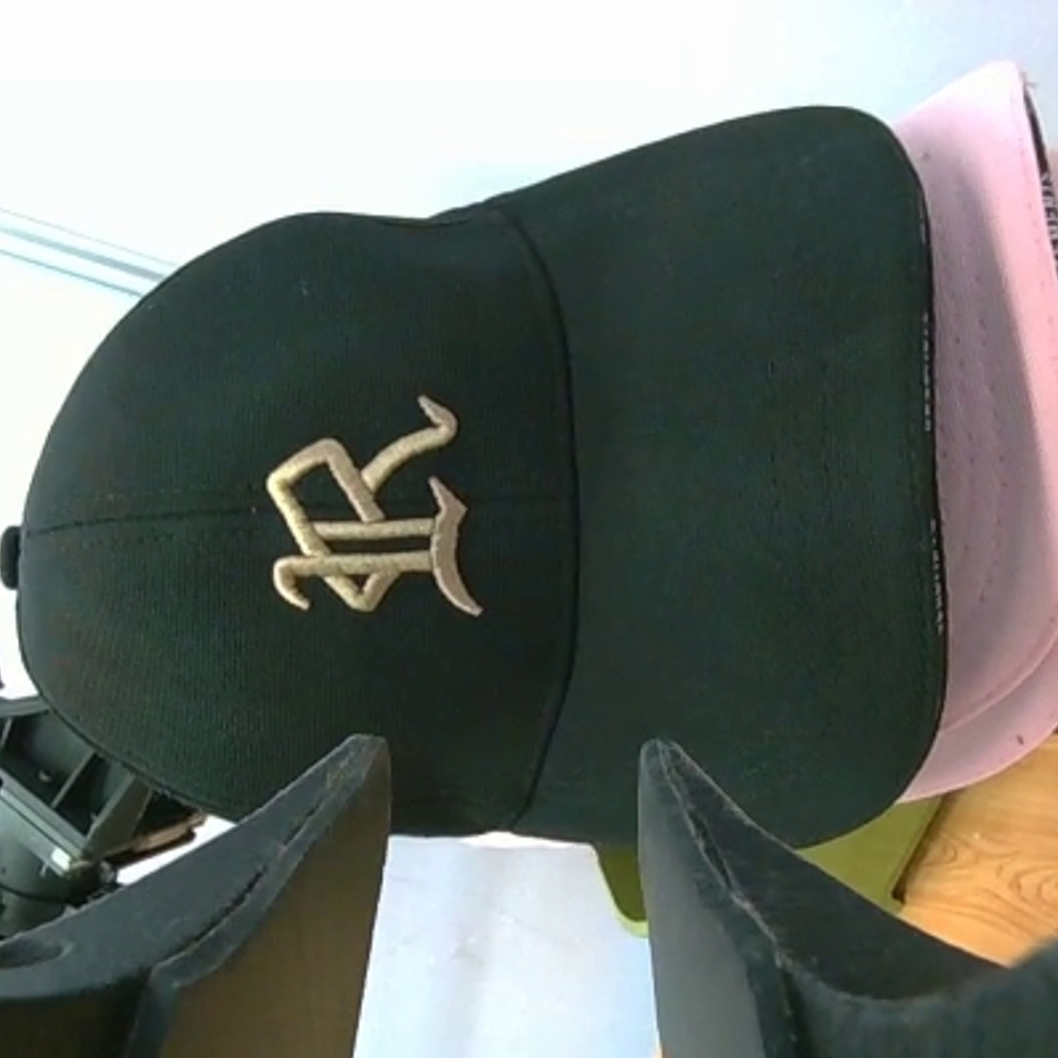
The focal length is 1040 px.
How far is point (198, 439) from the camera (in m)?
0.213
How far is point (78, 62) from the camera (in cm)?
62.0
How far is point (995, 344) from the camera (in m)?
0.181
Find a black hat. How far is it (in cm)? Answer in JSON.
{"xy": [538, 479], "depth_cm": 21.4}
